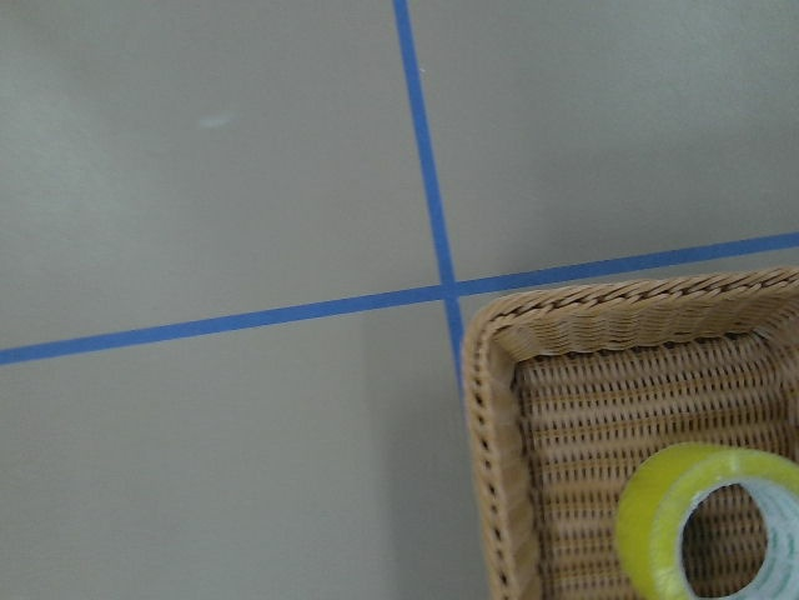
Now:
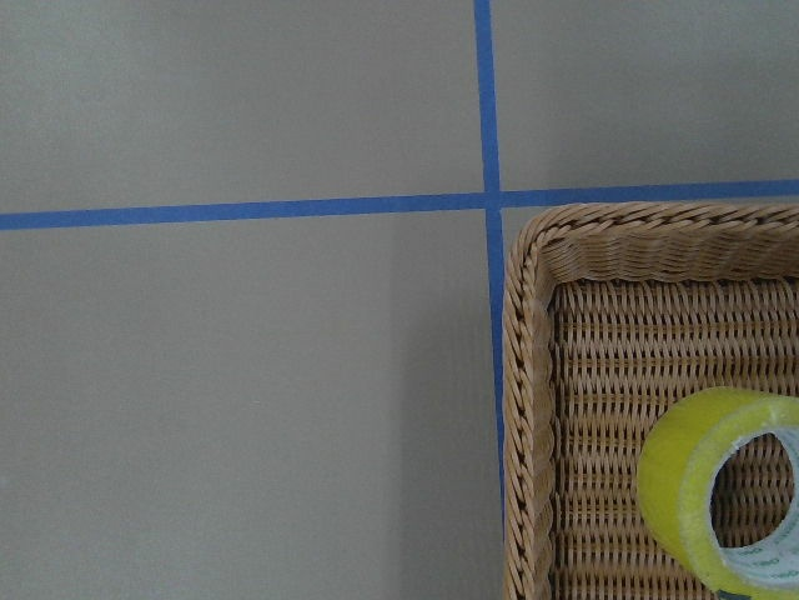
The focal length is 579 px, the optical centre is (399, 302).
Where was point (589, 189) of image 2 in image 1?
[537, 271]
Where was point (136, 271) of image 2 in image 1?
[129, 390]
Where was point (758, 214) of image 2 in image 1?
[681, 286]
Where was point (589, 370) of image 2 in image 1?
[557, 440]
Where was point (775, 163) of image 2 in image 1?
[703, 229]
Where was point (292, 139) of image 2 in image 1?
[264, 255]
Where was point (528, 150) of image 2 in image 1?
[477, 242]
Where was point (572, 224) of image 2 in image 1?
[515, 312]
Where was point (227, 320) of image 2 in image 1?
[216, 427]
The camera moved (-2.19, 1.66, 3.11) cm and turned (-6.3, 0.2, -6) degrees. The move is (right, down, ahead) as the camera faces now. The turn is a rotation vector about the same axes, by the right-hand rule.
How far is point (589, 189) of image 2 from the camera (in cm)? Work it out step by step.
In image 1: (537, 271)
Lens distortion: small
Corrected for the turn = (537, 271) rotated by (6.3, -0.2, 6) degrees = (542, 221)
Disparity in x = 542 − 589 = -47 px
Pixels from centre = 542 − 399 = 143 px
Depth = (focal length × move right − pixels from centre × move ahead) ÷ disparity = (579 × (-2.19) − 143 × 3.11) ÷ (-47) = (-1268.01 − 444.73) ÷ (-47) = -1712.74 ÷ (-47) = 36.4 cm
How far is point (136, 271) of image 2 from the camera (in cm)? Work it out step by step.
In image 1: (129, 390)
Lens distortion: small
Corrected for the turn = (129, 390) rotated by (6.3, -0.2, 6) degrees = (124, 297)
Disparity in y = 297 − 271 = 26 px
Pixels from centre = 297 − 302 = -5 px
Depth = (focal length × move down − pixels from centre × move ahead) ÷ disparity = (579 × 1.66 − (-5) × 3.11) ÷ 26 = (961.14 − (-15.55)) ÷ 26 = 976.69 ÷ 26 = 37.6 cm
